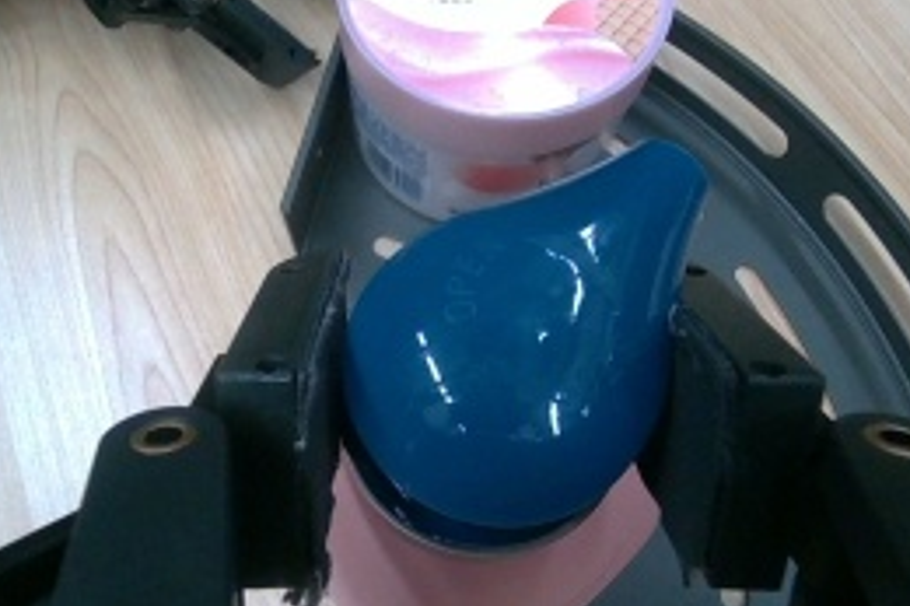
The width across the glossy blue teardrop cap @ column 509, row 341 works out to 38mm.
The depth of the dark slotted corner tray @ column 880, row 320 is 244mm.
